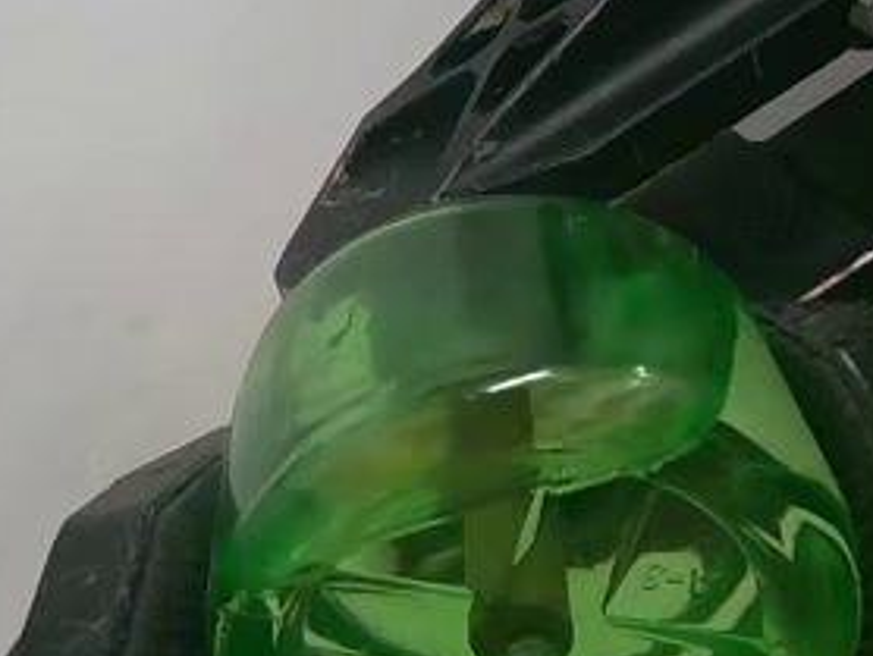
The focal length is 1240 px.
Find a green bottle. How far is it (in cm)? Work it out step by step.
Position in the image: (532, 582)
Edge pixels: (221, 521), (846, 521)
Size in the image = 846 - 221 = 625 px
True size ≈ 4.0 cm
Distance = focal length · true size / size in the image = 1240 · 4.0 / 625 = 7.9 cm
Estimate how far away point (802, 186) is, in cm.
13.0
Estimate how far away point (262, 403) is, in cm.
8.5
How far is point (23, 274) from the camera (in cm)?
33.0
